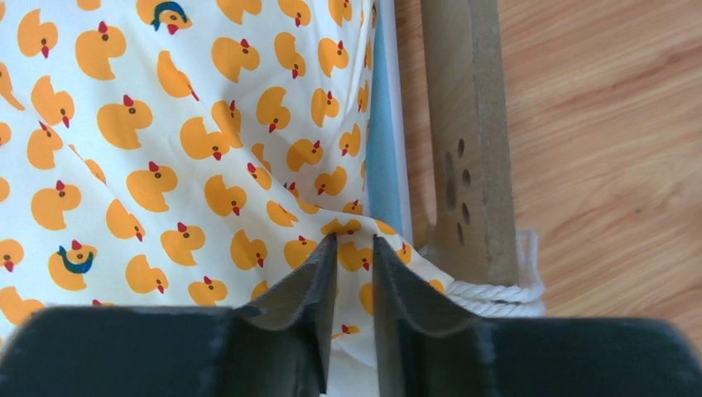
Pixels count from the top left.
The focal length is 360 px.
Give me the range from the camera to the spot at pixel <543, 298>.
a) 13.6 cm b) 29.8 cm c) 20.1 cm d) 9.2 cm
b)
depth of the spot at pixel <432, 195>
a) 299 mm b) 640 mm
a)
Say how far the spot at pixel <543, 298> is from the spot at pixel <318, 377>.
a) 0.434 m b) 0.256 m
b)
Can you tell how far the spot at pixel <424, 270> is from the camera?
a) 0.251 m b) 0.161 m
b)
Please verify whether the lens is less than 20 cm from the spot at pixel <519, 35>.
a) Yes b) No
b)
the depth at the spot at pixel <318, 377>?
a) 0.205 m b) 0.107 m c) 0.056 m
b)
